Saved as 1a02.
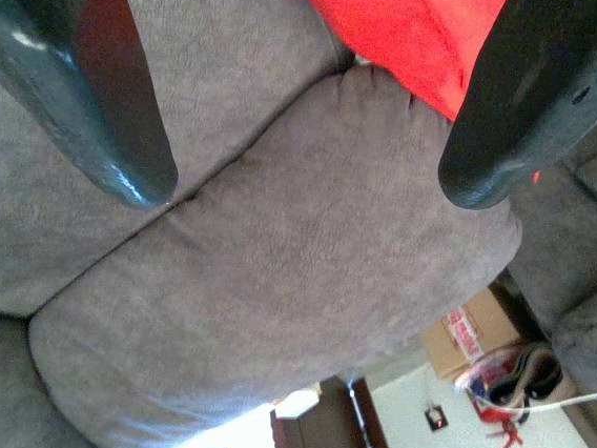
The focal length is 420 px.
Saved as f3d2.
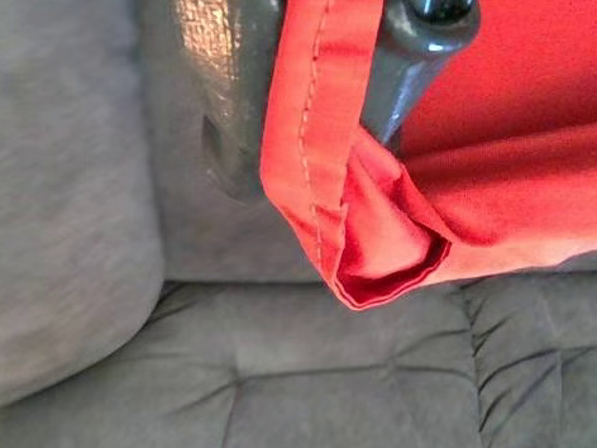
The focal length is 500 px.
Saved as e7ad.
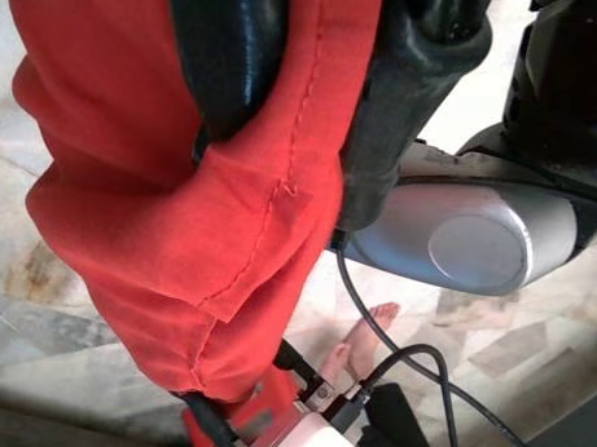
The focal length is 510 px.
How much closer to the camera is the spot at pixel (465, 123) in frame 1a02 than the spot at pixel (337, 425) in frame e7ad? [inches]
7.9 inches.
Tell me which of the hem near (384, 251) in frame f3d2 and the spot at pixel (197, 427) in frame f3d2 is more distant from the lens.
The spot at pixel (197, 427) in frame f3d2.
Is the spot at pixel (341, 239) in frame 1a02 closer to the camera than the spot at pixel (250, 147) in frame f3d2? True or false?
False.
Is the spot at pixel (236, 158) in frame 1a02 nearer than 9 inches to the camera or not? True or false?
False.
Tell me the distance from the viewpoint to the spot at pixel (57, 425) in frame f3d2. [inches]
23.6 inches.
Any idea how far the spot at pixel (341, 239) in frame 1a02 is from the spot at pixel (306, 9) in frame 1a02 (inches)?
7.5 inches.
